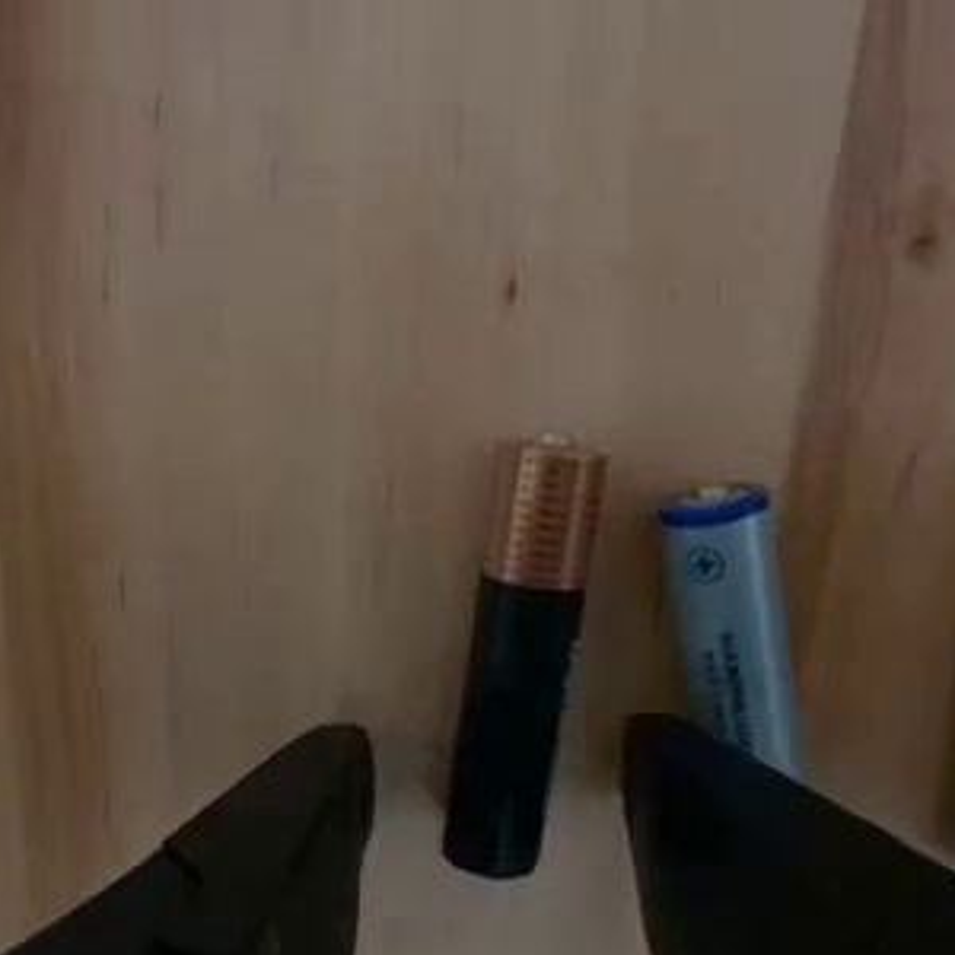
Give the true size of the black-and-copper battery at 549,472 along its longest axis.
A) 0.04 meters
B) 0.03 meters
A
Quick one: depth of the black-and-copper battery at 549,472?
A) 0.20 meters
B) 0.09 meters
C) 0.05 meters
D) 0.41 meters
B
